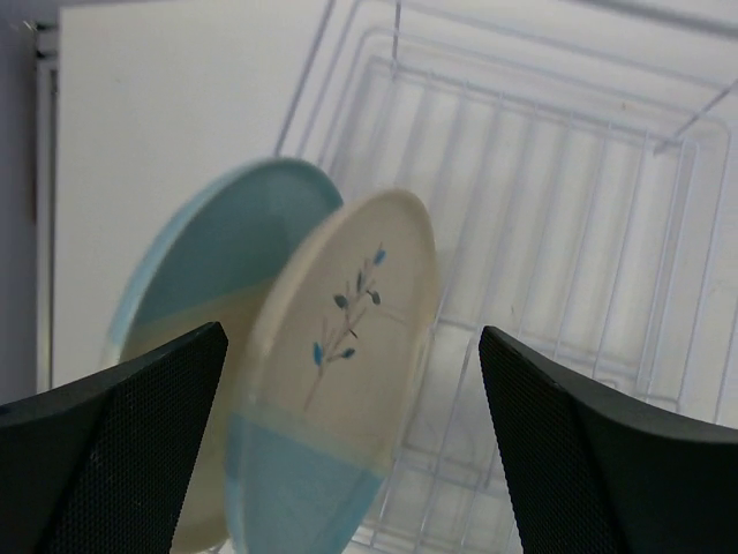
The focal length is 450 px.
[request] Which is closer to the camera if you compare point (126, 507) and point (735, 410)?
[reply] point (126, 507)
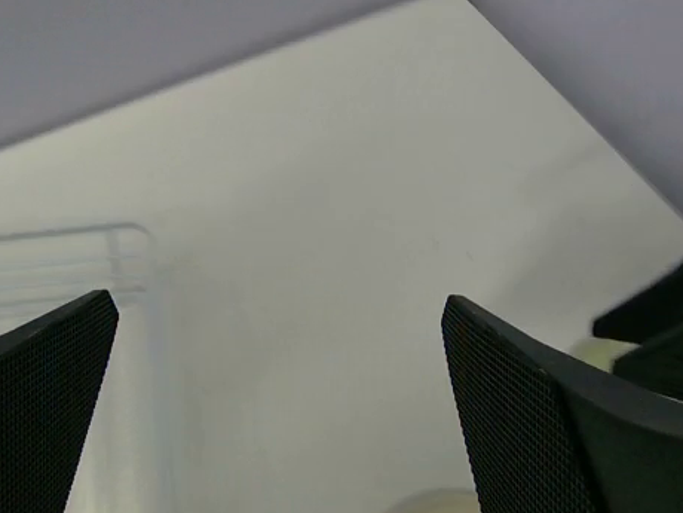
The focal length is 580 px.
[request] Which is closer to the camera if you compare point (569, 263) and point (560, 58)?
[reply] point (569, 263)
